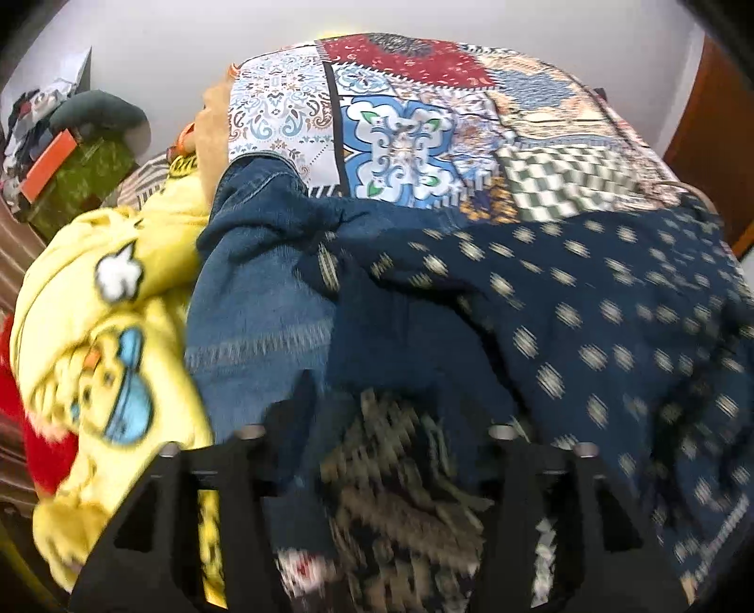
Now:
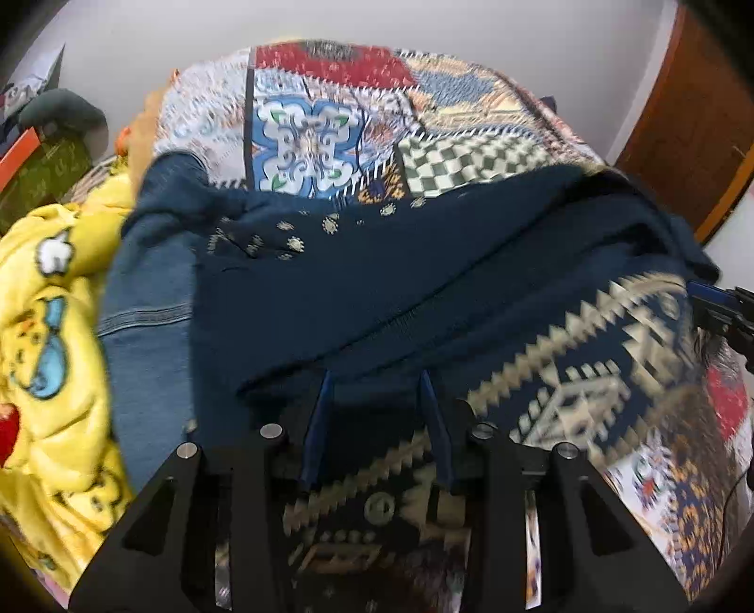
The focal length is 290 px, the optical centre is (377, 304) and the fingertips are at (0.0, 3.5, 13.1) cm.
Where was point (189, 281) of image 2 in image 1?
[296, 306]
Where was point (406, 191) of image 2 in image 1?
[516, 208]
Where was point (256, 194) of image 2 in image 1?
[355, 203]
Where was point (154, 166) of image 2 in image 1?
[233, 169]
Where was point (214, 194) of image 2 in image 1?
[315, 204]
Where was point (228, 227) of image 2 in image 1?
[337, 243]
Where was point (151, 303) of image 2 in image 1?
[253, 333]
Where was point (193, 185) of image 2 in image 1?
[291, 194]
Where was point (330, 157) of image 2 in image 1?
[424, 163]
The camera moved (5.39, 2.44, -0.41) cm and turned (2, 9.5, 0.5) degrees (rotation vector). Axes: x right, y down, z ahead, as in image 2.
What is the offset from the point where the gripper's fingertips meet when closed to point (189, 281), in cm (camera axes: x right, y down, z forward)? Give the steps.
Same point in image 1: (296, 306)
Lens distortion: too large to triangulate
Estimated depth ~ 17.7 cm
Right of the camera ~ -13.6 cm
Down from the camera ~ -1.6 cm
From the fingertips = (right, down, depth) - fingertips = (-13.6, -1.6, 17.7) - (0.0, 3.5, 13.1) = (-13.6, -5.1, 4.6) cm
Between the fingers? no
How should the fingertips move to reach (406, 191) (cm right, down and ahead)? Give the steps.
Same point in image 1: (516, 208)
Lens distortion: too large to triangulate
Estimated depth ~ 24.0 cm
Right of the camera ~ 2.5 cm
Down from the camera ~ -9.9 cm
From the fingertips = (right, down, depth) - fingertips = (2.5, -9.9, 24.0) - (0.0, 3.5, 13.1) = (2.5, -13.4, 10.9) cm
Between the fingers? no
